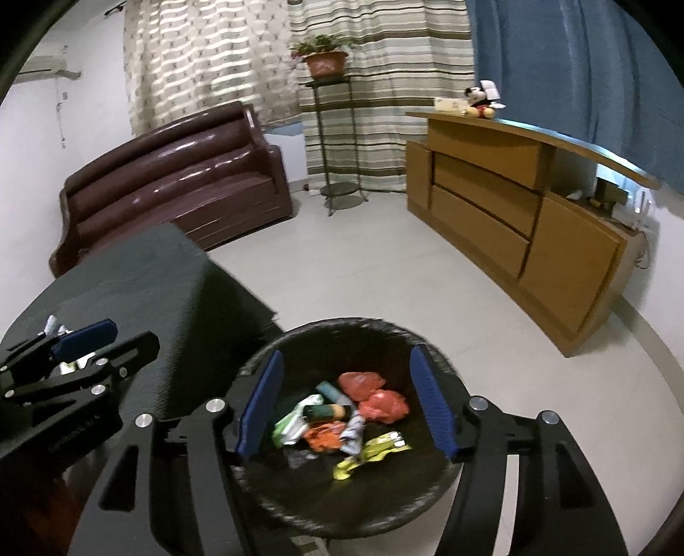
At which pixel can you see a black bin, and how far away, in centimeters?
[342,338], 31.1 centimeters

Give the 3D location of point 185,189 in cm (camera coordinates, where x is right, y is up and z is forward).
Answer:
(-120.5, 74.0, 159.9)

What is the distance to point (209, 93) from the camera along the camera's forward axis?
1473 millimetres

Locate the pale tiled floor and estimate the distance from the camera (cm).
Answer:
(385, 265), 122.8 cm

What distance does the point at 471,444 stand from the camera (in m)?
0.059

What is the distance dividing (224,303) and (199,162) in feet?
6.598

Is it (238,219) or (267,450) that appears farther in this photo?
(238,219)

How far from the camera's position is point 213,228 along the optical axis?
150.9cm

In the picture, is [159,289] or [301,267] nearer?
[159,289]

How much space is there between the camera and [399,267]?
1200 millimetres

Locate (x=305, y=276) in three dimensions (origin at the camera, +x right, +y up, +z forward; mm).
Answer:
(-192, 54, 1235)

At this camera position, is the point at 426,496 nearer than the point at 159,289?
Yes

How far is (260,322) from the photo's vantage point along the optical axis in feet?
1.059

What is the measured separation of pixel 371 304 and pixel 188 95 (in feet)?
7.152

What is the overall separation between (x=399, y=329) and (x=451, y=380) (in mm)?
206

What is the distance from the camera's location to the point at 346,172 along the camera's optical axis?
189.3 cm

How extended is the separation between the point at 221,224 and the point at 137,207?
79.2 cm

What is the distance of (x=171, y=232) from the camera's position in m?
0.439

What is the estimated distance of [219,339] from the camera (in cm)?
23.8
